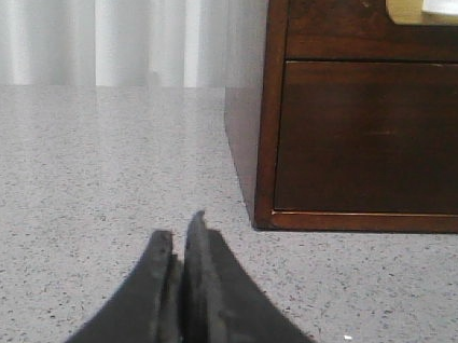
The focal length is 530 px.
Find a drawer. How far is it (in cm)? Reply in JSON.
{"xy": [420, 139], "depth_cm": 33.5}
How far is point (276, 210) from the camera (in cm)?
35.2
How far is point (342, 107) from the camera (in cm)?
32.8
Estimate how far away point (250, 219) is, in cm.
36.9
